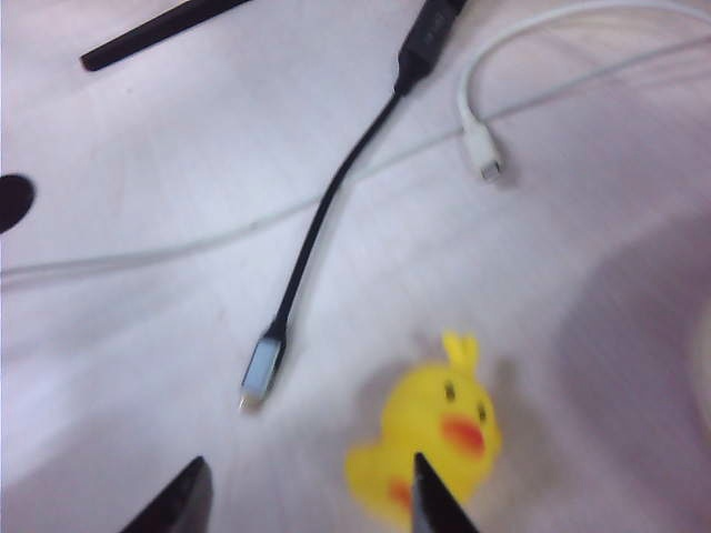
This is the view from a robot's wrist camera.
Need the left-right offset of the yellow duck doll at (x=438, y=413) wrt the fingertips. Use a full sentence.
Measured left/right from the fingertips, the yellow duck doll at (x=438, y=413) sits 3.0cm right.
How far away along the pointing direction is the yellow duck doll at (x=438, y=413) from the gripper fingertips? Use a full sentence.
The axial distance from the jaws to the yellow duck doll at (x=438, y=413) is 4.1cm.
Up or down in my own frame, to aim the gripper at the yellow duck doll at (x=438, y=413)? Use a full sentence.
To aim directly at the yellow duck doll at (x=438, y=413), the end effector must shift, in its own frame, down.
